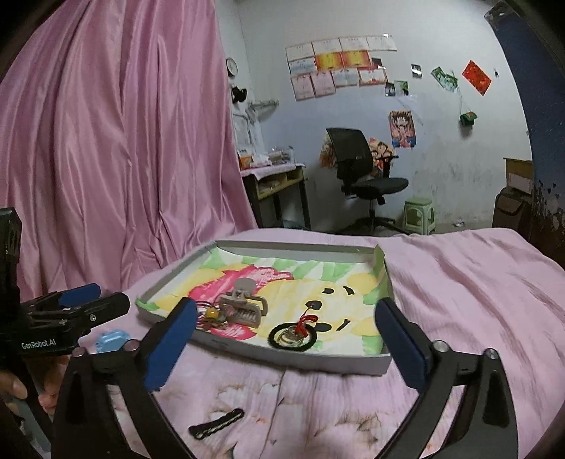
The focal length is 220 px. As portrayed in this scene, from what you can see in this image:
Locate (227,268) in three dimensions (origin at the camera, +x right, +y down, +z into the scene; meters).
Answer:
(-0.110, 0.059, 0.416)

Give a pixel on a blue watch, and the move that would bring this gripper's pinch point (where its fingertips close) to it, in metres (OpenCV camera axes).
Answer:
(111, 338), offset (-0.217, 0.089, 0.055)

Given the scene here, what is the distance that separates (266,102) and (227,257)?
2.003 meters

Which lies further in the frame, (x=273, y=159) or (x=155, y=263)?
(x=273, y=159)

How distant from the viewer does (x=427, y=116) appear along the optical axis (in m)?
1.497

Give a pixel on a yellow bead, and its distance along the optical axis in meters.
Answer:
[211,313], 0.253 meters

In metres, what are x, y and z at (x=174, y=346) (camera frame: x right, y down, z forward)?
(-0.046, 0.046, 0.075)

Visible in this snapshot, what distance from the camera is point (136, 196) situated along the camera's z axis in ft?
2.481

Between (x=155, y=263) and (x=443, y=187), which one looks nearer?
(x=155, y=263)

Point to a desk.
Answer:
[275, 184]

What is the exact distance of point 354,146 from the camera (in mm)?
1676

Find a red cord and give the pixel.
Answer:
[301,327]

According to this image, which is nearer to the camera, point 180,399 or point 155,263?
point 180,399

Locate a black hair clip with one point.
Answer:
(216, 423)

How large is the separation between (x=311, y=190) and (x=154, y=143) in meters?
1.591

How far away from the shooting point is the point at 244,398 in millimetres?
164

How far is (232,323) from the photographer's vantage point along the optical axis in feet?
0.880

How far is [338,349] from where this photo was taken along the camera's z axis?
21.3 centimetres

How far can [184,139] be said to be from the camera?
37.69 inches

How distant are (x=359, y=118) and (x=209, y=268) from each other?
1.985 meters

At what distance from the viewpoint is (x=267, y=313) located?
0.285 metres

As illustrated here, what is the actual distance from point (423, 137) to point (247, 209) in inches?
71.38
